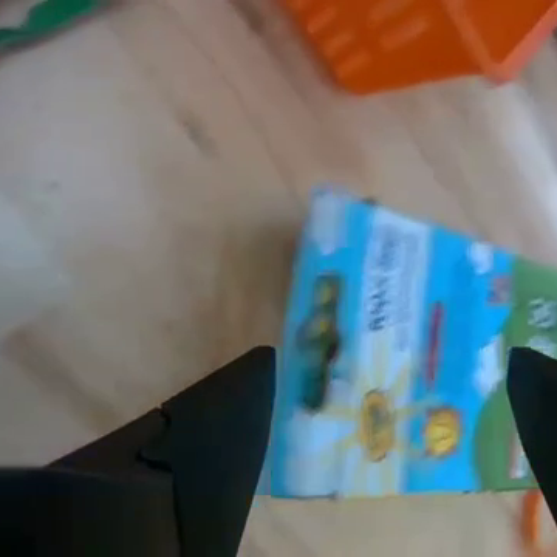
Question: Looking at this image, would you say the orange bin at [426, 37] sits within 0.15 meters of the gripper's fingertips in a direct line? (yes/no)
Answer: Yes

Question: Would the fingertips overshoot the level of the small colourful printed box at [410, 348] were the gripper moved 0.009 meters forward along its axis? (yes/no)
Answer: No

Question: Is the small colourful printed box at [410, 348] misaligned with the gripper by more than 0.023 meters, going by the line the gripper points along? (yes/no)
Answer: No

